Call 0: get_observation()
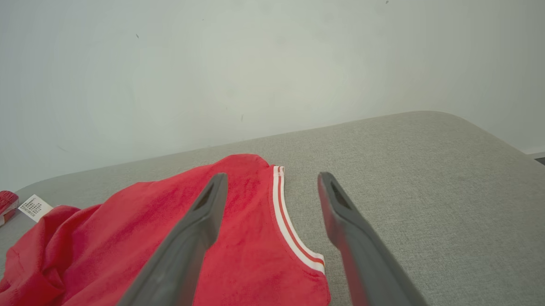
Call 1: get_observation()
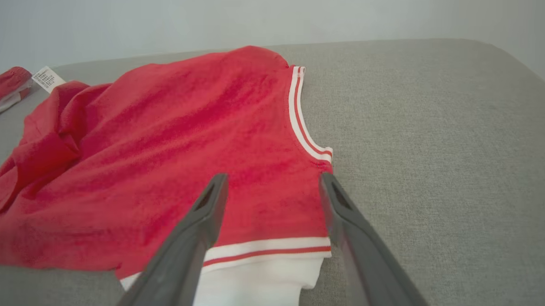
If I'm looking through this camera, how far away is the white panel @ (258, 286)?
The white panel @ (258, 286) sits about 0.143 m away.

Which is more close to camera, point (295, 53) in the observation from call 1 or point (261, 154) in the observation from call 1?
The closer one is point (261, 154) in the observation from call 1.

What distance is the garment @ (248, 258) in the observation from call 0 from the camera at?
0.211 m, roughly.

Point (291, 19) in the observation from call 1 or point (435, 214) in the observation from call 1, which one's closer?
That would be point (435, 214) in the observation from call 1.

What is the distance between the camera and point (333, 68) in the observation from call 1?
The depth is 0.310 m.

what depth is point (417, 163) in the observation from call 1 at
Roughly 0.191 m from the viewpoint.

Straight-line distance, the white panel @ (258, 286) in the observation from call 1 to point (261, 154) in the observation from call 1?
roughly 0.106 m

